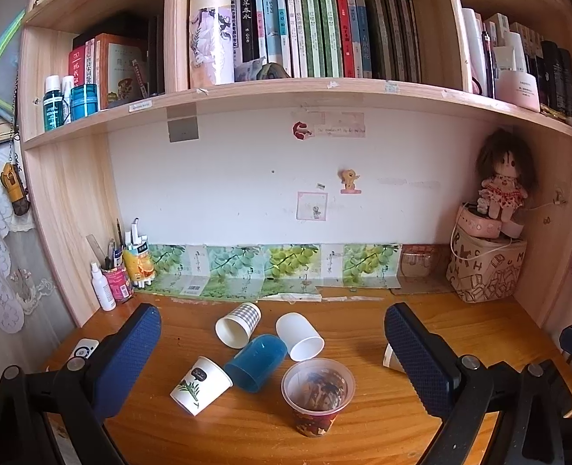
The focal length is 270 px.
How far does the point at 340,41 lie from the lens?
1.217ft

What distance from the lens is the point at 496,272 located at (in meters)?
0.52

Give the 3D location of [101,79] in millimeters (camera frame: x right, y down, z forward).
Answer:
(-386, -325, 403)

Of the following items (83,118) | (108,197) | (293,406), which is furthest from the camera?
(108,197)

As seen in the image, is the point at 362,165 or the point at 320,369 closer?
the point at 320,369

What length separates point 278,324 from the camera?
19.68 inches

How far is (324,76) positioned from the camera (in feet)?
1.29

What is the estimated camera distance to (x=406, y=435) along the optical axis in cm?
28.8

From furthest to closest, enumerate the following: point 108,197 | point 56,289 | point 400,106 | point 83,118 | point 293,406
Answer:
point 108,197 → point 56,289 → point 400,106 → point 83,118 → point 293,406

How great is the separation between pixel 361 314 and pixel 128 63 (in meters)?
0.79

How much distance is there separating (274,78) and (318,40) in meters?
0.15

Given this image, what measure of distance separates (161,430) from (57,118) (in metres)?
0.62

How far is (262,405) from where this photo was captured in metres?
0.36

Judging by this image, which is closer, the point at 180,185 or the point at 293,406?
the point at 293,406

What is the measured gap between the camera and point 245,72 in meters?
0.34

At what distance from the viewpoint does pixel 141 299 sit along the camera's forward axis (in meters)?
0.63

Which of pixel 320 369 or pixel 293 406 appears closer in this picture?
pixel 293 406

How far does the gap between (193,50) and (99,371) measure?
1.231 feet

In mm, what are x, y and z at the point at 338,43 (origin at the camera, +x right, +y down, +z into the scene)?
(93, -316, 368)

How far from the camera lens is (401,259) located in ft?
2.22

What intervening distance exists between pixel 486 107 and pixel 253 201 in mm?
533

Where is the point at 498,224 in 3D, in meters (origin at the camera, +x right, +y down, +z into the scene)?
(0.519, -0.016, 0.507)

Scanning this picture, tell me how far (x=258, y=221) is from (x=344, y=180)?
0.23 metres
